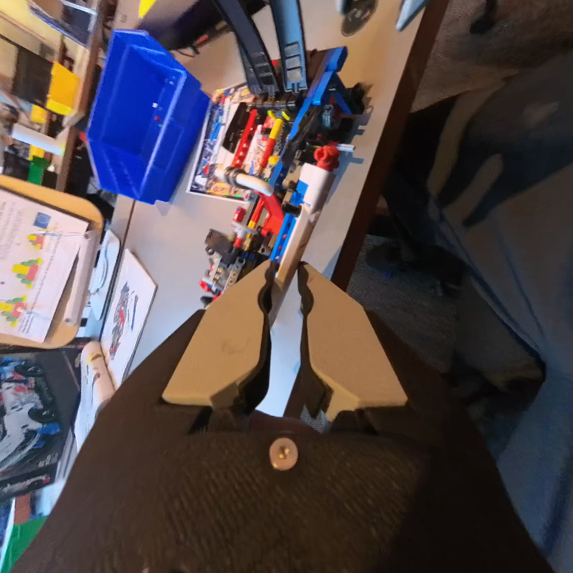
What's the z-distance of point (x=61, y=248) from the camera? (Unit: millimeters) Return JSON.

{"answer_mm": 519}

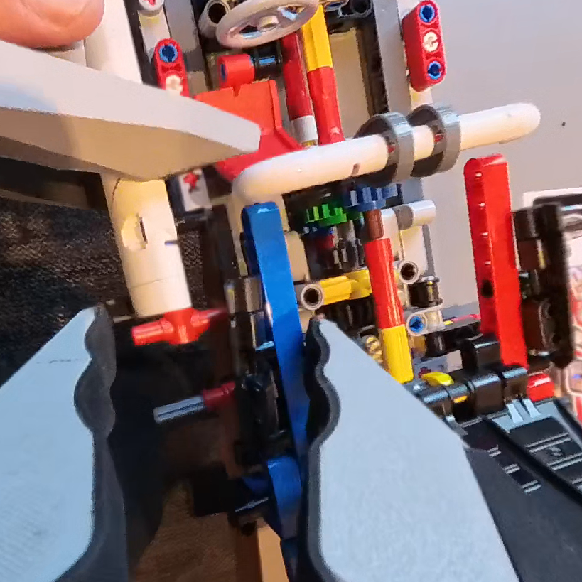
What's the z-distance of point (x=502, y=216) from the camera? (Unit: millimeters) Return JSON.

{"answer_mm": 165}

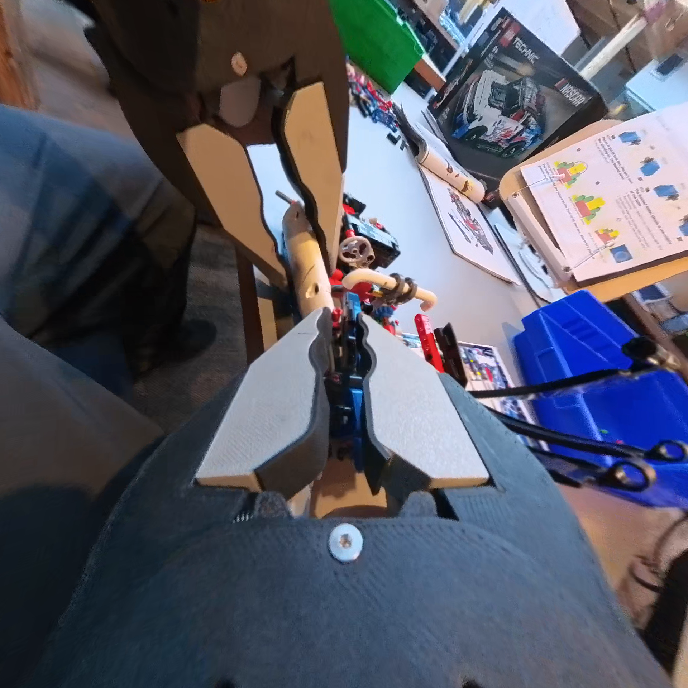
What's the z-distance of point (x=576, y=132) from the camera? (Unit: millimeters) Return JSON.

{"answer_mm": 585}

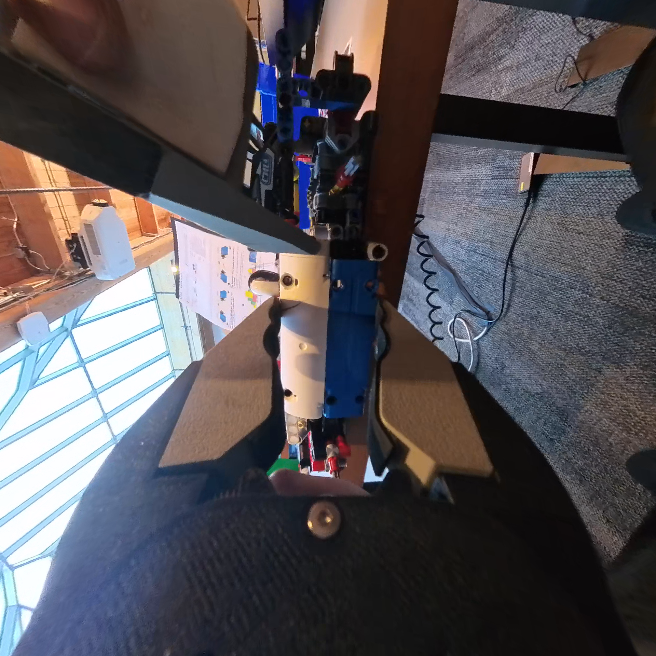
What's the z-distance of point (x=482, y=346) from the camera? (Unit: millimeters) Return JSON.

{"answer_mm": 1041}

